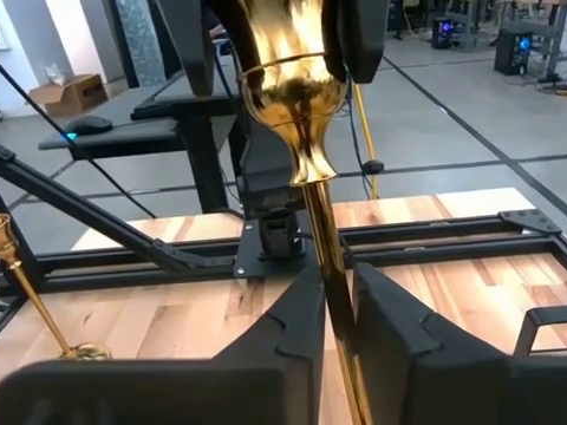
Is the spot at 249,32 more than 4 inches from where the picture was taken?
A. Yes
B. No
B.
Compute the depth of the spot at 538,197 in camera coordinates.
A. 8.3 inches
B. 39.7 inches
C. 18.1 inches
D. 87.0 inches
D.
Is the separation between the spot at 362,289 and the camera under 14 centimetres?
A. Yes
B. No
A.
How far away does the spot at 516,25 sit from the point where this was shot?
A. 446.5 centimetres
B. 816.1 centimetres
A.
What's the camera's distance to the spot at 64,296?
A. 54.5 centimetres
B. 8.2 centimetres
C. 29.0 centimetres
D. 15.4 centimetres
A.
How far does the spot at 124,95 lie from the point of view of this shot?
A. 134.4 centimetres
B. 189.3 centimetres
A.
